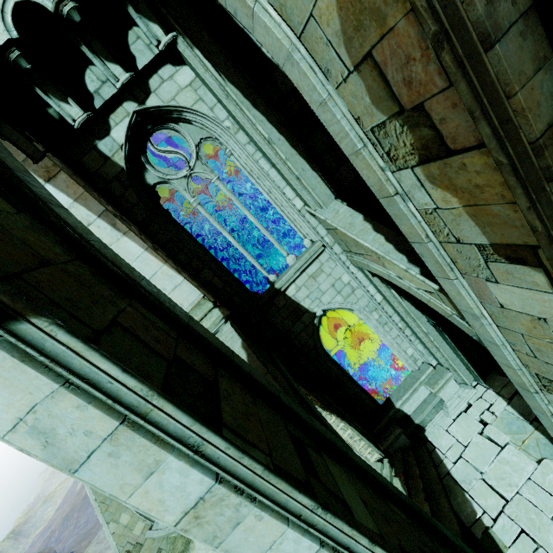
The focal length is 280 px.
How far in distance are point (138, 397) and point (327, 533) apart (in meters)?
2.27

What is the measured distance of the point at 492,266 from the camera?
3756 millimetres

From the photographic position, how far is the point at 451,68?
2.21m

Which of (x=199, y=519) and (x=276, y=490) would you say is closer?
(x=199, y=519)

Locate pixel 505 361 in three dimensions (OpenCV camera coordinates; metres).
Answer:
(4.53, 1.68, 5.46)

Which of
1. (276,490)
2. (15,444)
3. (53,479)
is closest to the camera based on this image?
(15,444)

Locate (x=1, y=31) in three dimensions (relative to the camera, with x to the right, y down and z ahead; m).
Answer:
(-4.56, -4.06, 4.58)

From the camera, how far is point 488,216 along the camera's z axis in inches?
124

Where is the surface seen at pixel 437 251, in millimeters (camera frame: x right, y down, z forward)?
(2545, -403, 4367)

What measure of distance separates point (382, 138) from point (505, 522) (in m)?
9.80

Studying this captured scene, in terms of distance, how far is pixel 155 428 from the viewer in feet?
6.48

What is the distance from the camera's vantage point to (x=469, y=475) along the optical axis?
8148 mm

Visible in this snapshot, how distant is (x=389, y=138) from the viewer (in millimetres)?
3377

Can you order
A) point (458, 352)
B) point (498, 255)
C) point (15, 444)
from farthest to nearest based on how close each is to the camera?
1. point (458, 352)
2. point (498, 255)
3. point (15, 444)

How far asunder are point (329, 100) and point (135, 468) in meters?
4.28

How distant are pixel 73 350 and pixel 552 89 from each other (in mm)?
4155

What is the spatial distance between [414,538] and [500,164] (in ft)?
17.8

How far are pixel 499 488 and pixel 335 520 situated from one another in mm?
8050

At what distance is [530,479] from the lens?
7.25 meters

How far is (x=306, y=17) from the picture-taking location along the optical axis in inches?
116

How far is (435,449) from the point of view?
9.22 metres

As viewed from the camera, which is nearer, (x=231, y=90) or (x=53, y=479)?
(x=231, y=90)

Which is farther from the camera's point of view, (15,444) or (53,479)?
(53,479)
